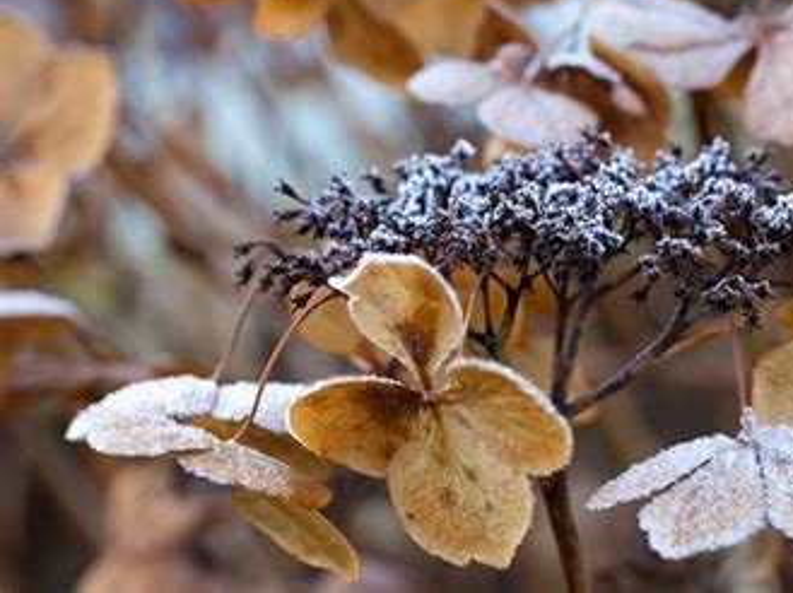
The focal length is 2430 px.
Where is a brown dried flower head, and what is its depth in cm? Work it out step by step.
Position in the image: (435, 418)
Edges: (350, 273), (514, 553)
Size in pixels = sqrt((514 - 350)^2 + (553 - 273)^2) = 324 px
Physical size ≈ 3.3 cm
Depth = focal length * physical size / size in pixels = 2430 * 3.3 / 324 = 24.8 cm
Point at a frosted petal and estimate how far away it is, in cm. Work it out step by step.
Position in the image: (659, 471)
Edges: (589, 507), (729, 437)
Size in pixels = sqrt((729 - 589)^2 + (507 - 437)^2) = 157 px
Physical size ≈ 1.6 cm
Depth = focal length * physical size / size in pixels = 2430 * 1.6 / 157 = 24.8 cm
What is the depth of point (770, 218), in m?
0.255
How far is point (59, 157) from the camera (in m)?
0.373
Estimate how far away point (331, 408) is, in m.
0.246
